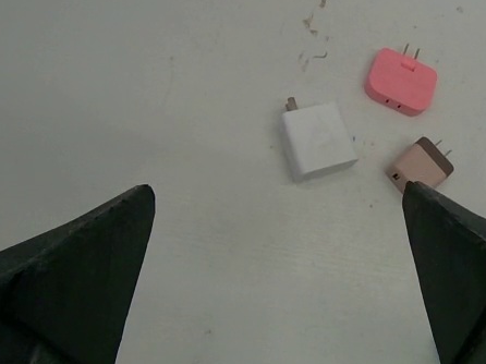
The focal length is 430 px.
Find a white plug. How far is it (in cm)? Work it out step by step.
Pixel: (318, 140)
Edges: (307, 108), (326, 173)
Apparent size = sqrt((326 - 307)^2 + (173 - 108)^2) = 68 px
Real size: about 5.8 cm
Depth = focal length * real size / apparent size = 430 * 5.8 / 68 = 36.7 cm
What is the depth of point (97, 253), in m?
0.105
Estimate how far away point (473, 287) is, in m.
0.091
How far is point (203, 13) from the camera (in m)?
0.418
